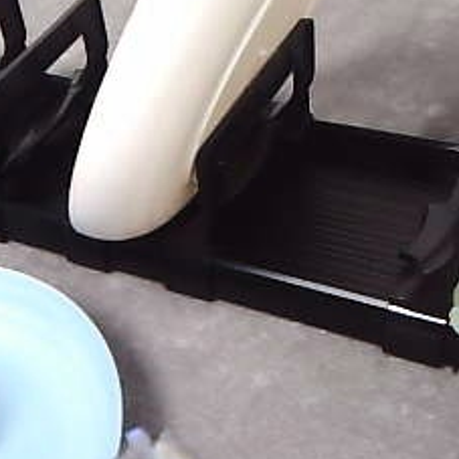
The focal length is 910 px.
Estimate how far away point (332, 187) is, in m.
0.43
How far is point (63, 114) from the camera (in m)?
0.48
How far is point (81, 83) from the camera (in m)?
0.49
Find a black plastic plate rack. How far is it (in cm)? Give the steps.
Pixel: (328, 225)
Opposite edges: (219, 298), (299, 22)
Span in pixels = √((299 − 219)² + (298 − 22)²) = 287 px
Physical span ≈ 12.5 cm
Distance from the camera = focal length × physical span ÷ span in pixels = 910 × 12.5 ÷ 287 = 39.6 cm
